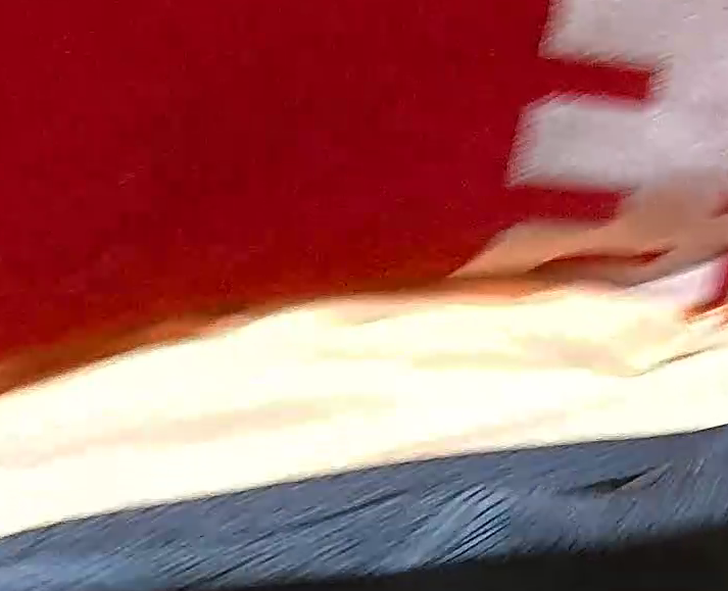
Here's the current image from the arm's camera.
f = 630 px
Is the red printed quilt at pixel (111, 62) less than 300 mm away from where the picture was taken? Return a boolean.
True
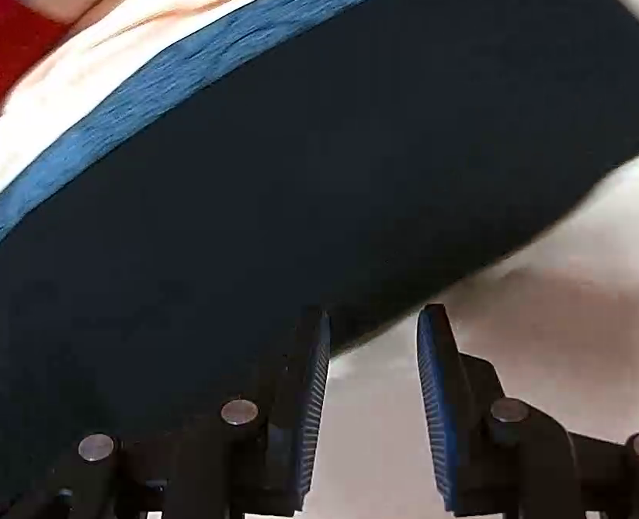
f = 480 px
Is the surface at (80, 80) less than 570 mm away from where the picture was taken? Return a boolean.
True
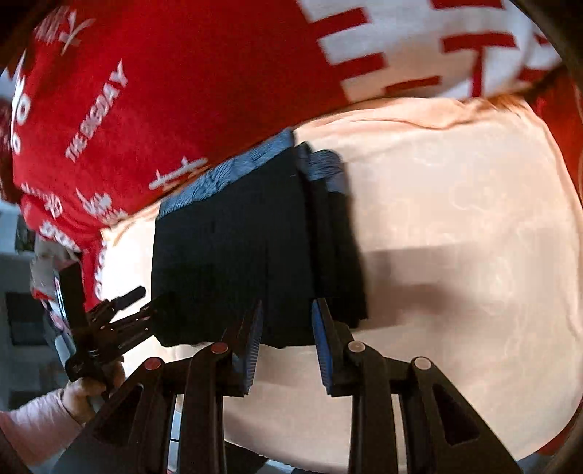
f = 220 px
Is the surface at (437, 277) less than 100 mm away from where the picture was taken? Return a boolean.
False
